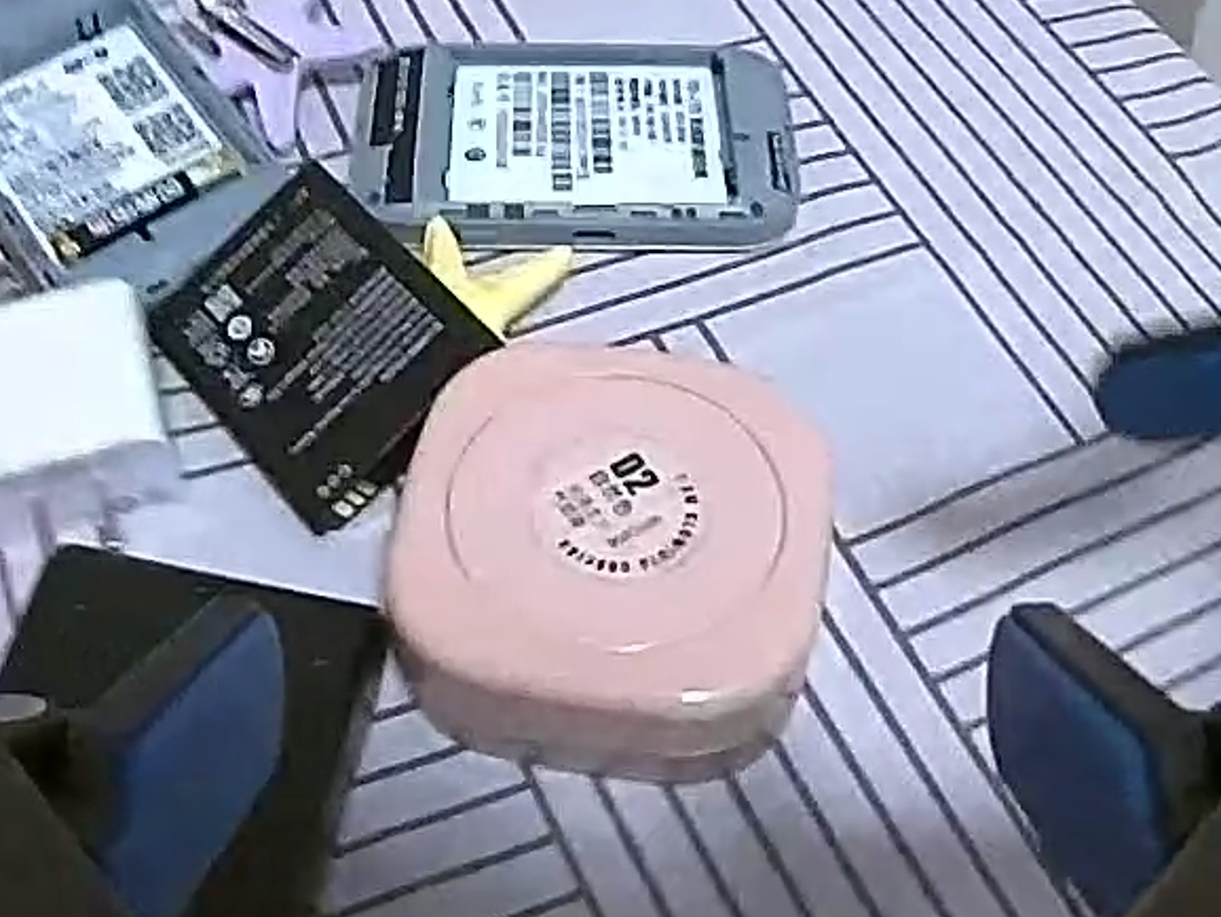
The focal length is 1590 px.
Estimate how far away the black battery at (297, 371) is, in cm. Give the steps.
Real size ≈ 4.9 cm
Edge pixels: (231, 434), (417, 259)
Size in the image = sqrt((417 - 231)^2 + (434 - 259)^2) = 255 px
Distance = focal length * real size / size in the image = 1590 * 4.9 / 255 = 30.6 cm
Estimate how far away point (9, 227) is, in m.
0.315
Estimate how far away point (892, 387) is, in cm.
31.5
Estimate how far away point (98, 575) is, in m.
0.257
